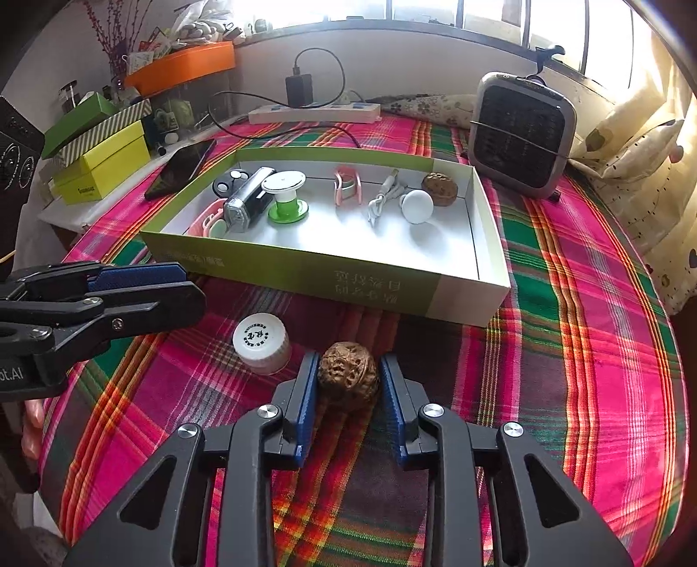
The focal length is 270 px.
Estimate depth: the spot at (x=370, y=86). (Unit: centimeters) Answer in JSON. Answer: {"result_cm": 43.4}
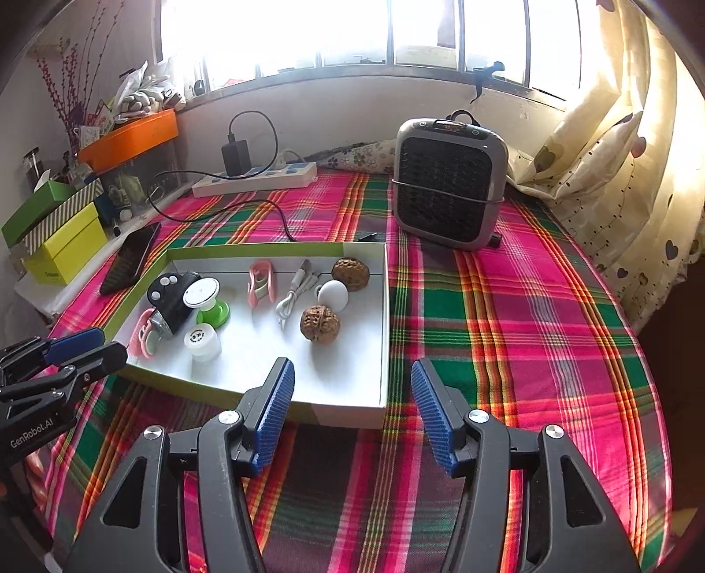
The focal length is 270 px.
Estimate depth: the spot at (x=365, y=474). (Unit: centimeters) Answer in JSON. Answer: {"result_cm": 12.9}
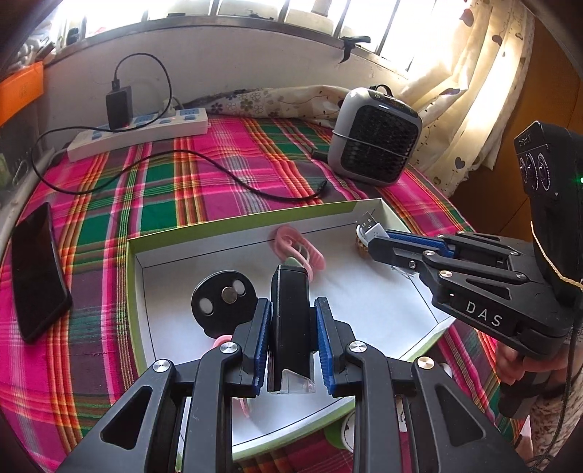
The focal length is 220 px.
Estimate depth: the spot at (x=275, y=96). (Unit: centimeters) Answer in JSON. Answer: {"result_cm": 36.0}
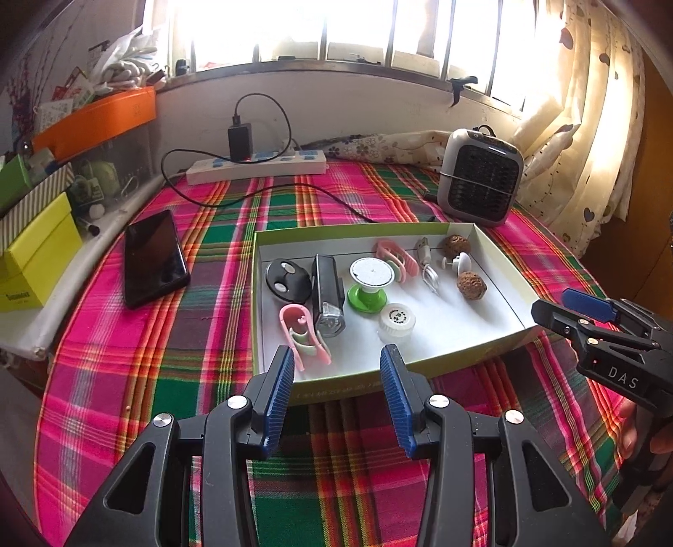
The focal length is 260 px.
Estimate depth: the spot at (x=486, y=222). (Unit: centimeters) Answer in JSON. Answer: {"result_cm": 32.7}
